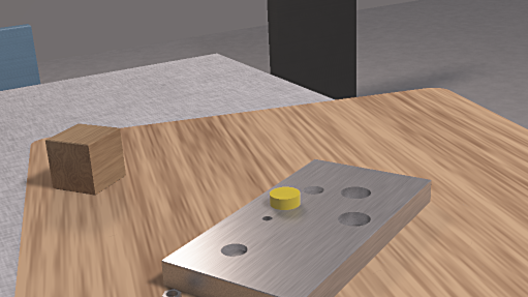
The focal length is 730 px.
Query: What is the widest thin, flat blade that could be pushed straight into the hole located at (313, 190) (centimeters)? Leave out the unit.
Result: 1.5
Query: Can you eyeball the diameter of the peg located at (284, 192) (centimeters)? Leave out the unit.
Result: 2.1
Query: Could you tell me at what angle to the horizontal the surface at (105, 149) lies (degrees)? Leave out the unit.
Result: 90
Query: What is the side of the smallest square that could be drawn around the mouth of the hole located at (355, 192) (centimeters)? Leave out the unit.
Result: 2.1
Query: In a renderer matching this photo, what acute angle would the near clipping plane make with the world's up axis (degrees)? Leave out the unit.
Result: 20
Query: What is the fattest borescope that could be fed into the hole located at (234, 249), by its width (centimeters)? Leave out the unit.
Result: 1.6
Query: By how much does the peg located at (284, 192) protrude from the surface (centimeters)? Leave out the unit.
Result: 0.8
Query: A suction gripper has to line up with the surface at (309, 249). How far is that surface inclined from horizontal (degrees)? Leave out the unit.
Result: 0
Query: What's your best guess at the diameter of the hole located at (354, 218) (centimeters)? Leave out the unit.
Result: 2.1
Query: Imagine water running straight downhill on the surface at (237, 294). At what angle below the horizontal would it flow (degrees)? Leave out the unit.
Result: 90
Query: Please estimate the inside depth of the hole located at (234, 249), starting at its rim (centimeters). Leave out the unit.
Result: 0.4
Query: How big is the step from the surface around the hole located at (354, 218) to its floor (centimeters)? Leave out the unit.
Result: 0.9
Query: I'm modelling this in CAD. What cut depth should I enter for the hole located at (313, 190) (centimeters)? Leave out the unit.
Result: 0.3
